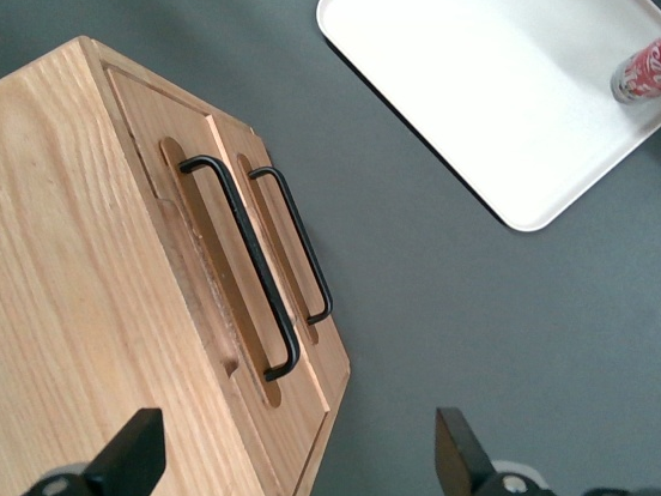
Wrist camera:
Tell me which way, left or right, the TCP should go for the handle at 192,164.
Left
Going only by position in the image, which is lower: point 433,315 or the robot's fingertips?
The robot's fingertips
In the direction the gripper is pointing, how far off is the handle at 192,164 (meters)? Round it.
0.18m
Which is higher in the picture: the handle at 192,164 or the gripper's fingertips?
The handle at 192,164
